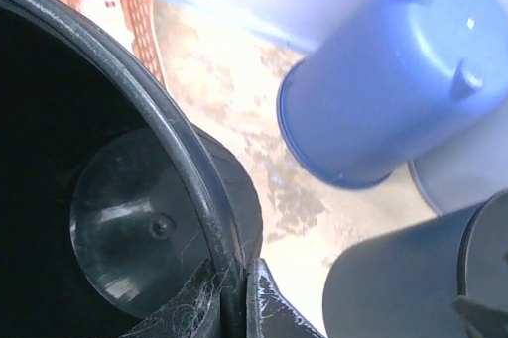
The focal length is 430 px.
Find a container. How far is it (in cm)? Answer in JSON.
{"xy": [413, 69], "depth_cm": 46.8}
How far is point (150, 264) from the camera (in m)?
0.206
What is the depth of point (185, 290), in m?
0.108
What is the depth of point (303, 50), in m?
0.731
